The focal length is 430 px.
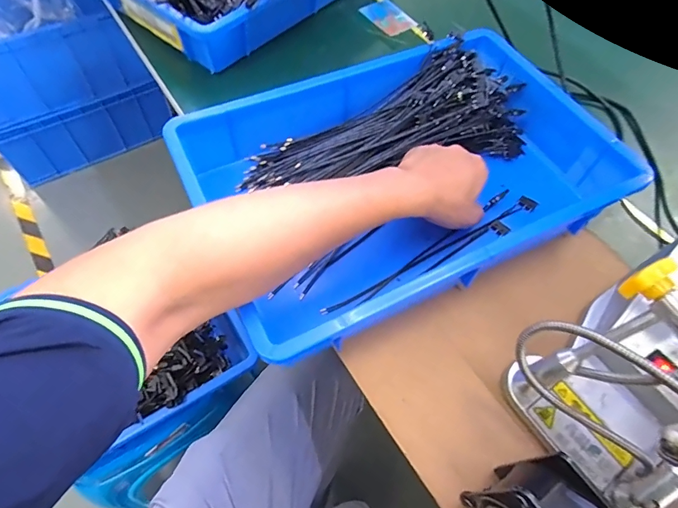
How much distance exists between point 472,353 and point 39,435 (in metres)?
0.343

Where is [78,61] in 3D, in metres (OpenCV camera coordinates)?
(-0.760, -0.563, 1.253)

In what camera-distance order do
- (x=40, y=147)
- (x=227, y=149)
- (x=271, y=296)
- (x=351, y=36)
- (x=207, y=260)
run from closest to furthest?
(x=207, y=260) < (x=271, y=296) < (x=227, y=149) < (x=351, y=36) < (x=40, y=147)

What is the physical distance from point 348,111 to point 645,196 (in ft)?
1.255

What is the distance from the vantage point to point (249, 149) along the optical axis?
52.1 centimetres

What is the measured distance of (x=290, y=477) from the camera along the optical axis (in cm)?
51.2

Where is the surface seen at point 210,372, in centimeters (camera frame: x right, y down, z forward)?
(-18.1, 16.7, 60.5)

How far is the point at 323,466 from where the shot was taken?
552 millimetres

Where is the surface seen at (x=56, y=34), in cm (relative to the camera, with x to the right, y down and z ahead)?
(-76.5, -59.6, 116.4)

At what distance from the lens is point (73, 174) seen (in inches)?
58.84

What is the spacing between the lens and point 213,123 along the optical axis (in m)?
0.472

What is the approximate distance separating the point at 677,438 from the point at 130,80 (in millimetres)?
1557

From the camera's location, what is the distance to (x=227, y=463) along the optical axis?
490 mm

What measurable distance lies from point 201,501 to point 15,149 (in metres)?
1.361

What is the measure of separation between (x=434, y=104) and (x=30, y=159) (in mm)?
1413

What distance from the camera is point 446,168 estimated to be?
406 mm

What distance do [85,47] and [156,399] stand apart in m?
1.157

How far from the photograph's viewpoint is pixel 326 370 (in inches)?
22.05

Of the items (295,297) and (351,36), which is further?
(351,36)

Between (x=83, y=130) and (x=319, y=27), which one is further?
(x=83, y=130)

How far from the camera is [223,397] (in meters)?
0.694

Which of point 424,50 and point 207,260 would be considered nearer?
point 207,260

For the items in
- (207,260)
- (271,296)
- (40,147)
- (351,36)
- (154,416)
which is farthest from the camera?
(40,147)
